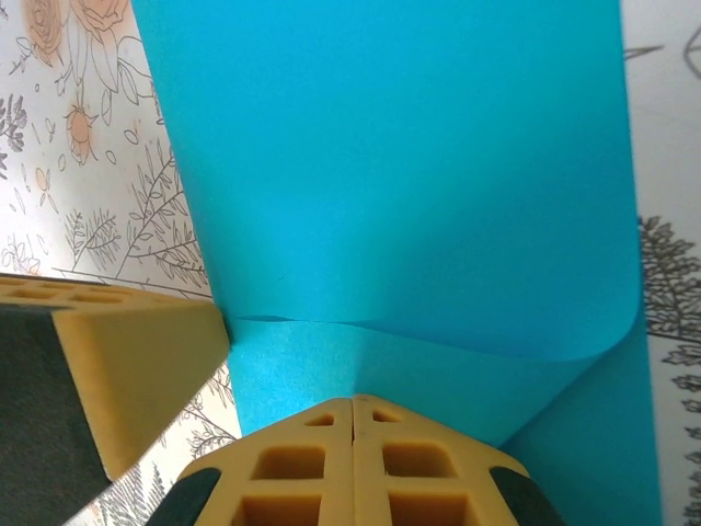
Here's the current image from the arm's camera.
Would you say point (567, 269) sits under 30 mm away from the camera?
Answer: No.
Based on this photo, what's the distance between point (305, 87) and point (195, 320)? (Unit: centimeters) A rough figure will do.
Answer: 6 cm.
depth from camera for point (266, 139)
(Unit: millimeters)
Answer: 89 mm.
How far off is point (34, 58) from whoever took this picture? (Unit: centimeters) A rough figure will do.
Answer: 15 cm.
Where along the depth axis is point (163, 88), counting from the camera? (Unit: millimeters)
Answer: 107 mm.
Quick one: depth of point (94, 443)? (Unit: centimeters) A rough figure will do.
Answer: 8 cm.
